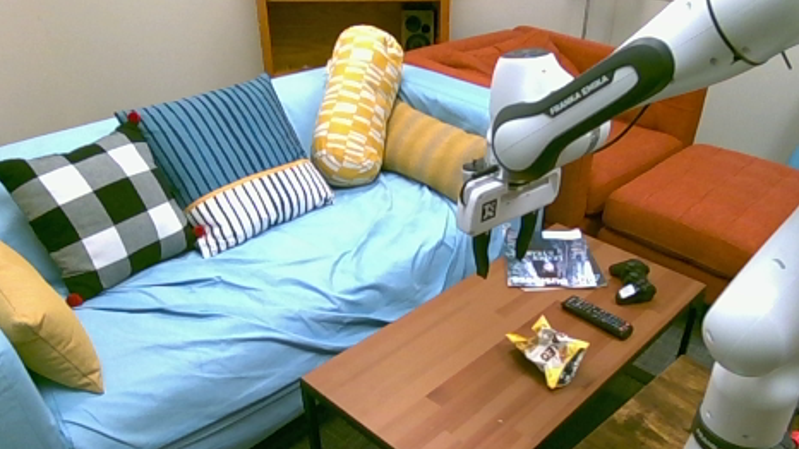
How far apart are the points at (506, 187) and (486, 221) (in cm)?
5.9
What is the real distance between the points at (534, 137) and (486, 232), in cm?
24.1
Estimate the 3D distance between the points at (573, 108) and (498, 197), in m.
0.251
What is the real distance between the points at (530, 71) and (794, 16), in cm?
33.7
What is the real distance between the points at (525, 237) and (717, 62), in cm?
46.2
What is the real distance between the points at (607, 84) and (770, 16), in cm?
16.7
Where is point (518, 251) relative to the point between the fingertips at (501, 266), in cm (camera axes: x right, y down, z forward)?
3.1, -2.7, 1.6
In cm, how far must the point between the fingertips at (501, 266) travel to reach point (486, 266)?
5.7
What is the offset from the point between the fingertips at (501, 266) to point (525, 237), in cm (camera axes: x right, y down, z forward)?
3.9, -4.8, -1.0
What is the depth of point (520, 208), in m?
1.058
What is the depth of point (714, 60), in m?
0.706
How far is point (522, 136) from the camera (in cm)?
82.9
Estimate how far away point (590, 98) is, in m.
0.765
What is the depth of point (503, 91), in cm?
92.6
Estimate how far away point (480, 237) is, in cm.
104.8
